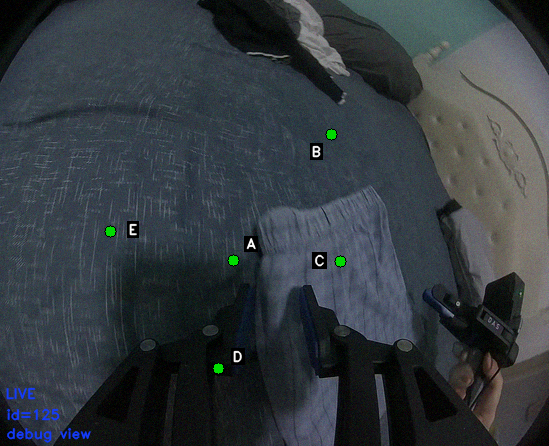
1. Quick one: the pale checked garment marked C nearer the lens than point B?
Yes
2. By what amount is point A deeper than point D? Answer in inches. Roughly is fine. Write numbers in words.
Three inches
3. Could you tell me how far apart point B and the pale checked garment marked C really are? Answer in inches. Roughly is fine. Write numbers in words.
Eight inches
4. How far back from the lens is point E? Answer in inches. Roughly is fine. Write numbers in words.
Four inches
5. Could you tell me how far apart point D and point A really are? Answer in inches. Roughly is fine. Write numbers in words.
Three inches
